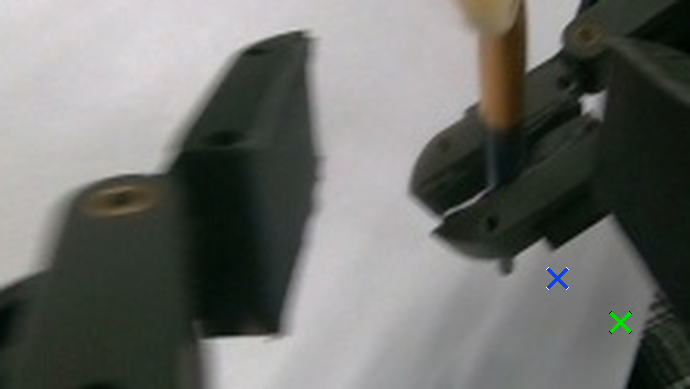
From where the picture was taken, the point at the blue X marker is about 0.261 metres away.
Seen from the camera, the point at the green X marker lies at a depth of 0.261 metres.
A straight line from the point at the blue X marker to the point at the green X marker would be 0.031 metres long.
